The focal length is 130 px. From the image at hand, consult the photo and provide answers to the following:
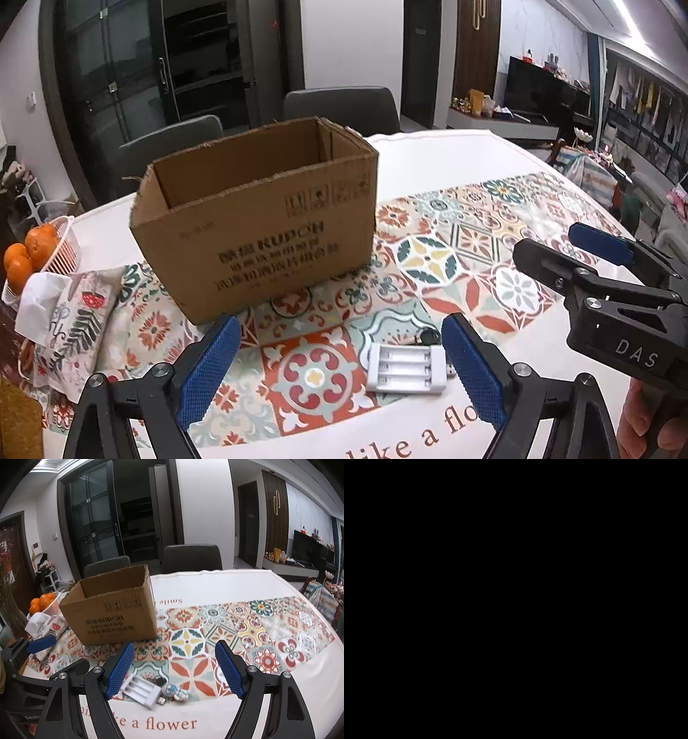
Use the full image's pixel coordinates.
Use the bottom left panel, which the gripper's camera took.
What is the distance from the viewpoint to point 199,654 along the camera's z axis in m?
0.279

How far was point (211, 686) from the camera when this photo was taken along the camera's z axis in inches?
8.43

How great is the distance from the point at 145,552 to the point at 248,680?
3404 millimetres

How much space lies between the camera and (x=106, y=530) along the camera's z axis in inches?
48.31

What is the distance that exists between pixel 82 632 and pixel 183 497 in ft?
4.583

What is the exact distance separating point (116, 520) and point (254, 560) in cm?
278.5

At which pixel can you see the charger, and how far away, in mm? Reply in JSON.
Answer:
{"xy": [142, 693], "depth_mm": 209}

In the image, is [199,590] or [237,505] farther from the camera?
[237,505]

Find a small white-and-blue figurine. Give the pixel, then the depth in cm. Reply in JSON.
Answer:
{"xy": [174, 692], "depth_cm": 19.5}

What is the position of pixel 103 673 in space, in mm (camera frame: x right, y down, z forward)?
(-46, 42, 69)

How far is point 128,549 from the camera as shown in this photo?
9.810 feet

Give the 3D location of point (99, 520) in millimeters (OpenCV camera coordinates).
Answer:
(-887, -1026, 1141)

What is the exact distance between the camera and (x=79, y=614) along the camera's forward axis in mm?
248

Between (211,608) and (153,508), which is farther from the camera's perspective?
(153,508)

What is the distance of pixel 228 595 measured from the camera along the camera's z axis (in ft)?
1.492

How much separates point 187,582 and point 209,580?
102 millimetres

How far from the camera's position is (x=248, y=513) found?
2.127 meters

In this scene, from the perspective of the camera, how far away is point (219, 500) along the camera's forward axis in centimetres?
99.1

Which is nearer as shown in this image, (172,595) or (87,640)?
(87,640)
